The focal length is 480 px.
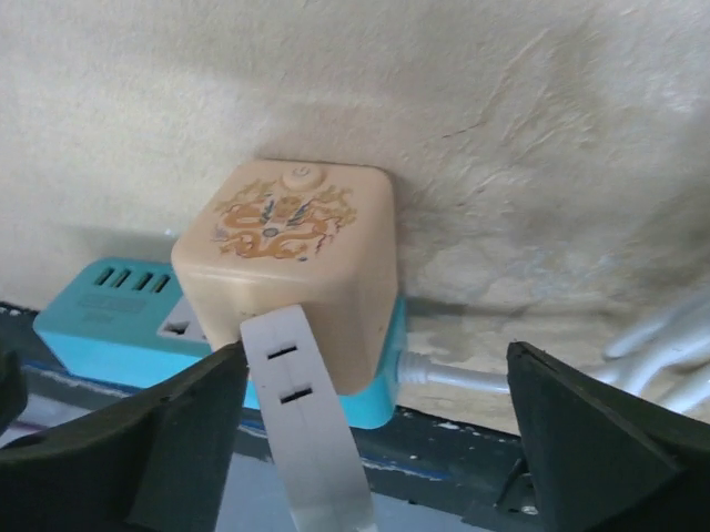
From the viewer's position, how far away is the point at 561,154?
142 millimetres

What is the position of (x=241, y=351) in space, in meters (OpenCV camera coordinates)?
(-0.034, 0.026, 0.145)

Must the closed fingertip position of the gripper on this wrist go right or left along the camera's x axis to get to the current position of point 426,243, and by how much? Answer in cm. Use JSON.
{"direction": "right", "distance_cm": 2.0}

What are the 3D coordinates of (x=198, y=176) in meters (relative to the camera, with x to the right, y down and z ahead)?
(-0.061, -0.035, 0.191)

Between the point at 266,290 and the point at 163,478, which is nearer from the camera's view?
the point at 163,478

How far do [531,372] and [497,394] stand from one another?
4.67 inches

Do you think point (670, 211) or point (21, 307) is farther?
point (21, 307)

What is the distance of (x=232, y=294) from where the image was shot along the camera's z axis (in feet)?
0.445

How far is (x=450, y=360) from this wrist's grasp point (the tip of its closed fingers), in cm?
8.9

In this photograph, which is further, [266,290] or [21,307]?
[21,307]

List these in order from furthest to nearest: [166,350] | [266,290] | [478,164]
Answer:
1. [166,350]
2. [478,164]
3. [266,290]

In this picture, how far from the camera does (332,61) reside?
14.4 centimetres

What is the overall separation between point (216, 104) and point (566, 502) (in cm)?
15.5

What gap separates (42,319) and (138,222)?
0.058 metres

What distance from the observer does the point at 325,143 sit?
0.539 feet

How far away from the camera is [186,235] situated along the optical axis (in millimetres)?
143

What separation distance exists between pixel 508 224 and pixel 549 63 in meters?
0.055

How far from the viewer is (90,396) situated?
1.181 feet

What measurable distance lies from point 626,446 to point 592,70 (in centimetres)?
9.7

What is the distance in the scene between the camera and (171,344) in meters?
0.196

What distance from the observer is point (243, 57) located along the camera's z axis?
151 mm

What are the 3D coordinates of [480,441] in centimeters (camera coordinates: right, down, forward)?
(7.1, 9.9, 26.4)

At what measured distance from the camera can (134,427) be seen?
0.278ft

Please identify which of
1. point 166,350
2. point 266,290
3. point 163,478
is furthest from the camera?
point 166,350

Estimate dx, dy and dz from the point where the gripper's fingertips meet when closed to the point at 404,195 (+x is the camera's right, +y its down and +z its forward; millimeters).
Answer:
(10, -53, 22)

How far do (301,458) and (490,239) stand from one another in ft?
0.342

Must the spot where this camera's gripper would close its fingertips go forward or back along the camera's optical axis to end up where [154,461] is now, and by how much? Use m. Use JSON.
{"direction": "back", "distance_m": 0.056}
